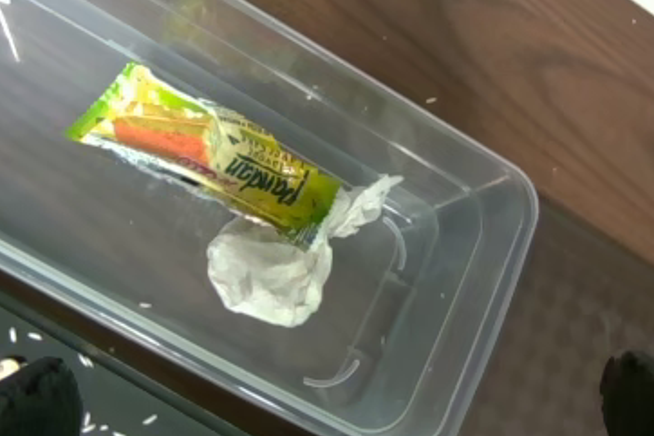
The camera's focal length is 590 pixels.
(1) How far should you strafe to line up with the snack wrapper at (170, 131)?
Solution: Roughly 8.5 cm left for the snack wrapper at (170, 131).
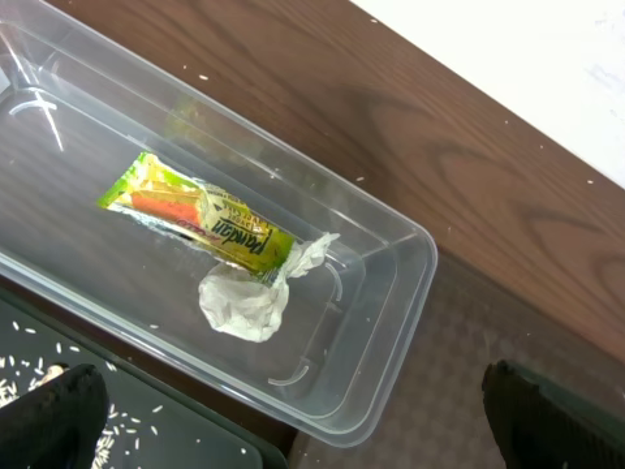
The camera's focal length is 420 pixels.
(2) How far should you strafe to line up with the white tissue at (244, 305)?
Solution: Roughly 3.2 cm left for the white tissue at (244, 305).
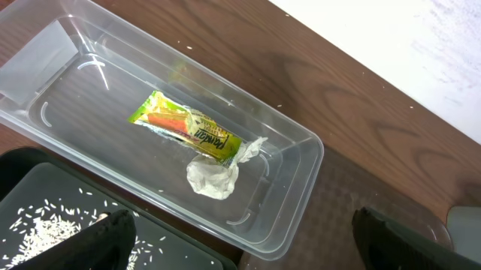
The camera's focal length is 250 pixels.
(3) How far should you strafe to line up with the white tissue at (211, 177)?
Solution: Roughly 3.5 cm left for the white tissue at (211, 177).
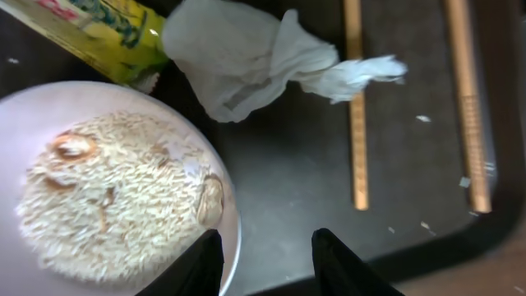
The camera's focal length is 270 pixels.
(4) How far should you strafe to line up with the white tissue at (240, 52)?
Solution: Roughly 1.1 cm left for the white tissue at (240, 52).
